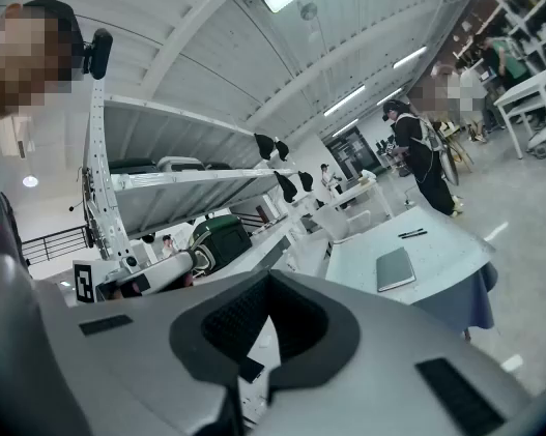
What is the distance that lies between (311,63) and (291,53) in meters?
0.57

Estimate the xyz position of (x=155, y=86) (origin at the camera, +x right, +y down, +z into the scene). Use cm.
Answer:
(-112.3, -119.8, 94.2)

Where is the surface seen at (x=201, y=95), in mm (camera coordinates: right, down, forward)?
(-953, -1577, 1562)

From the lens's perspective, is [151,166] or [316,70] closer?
[151,166]

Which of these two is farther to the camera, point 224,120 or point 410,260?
point 224,120

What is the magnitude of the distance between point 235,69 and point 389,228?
2.37 meters

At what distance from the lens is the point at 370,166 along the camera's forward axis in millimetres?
5001

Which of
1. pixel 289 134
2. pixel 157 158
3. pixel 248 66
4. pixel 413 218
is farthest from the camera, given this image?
pixel 289 134

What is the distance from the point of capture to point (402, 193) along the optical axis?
287.0 cm

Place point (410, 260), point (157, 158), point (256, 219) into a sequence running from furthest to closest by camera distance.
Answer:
point (256, 219) → point (157, 158) → point (410, 260)

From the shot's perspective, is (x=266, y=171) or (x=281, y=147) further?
(x=281, y=147)

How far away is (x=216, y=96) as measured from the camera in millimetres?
1714

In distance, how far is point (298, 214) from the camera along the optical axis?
126.2 cm

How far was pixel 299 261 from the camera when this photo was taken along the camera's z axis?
1.43m

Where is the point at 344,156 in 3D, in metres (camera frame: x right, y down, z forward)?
(2.701, -2.234, 5.248)

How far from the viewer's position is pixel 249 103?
2196 mm

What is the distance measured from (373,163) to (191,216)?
6.12m

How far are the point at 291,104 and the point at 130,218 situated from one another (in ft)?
11.48

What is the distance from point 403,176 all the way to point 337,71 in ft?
11.33

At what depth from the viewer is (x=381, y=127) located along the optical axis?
4507 millimetres

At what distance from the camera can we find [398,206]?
2515 millimetres

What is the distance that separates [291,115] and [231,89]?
80.55 inches

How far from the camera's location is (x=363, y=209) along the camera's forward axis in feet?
12.21
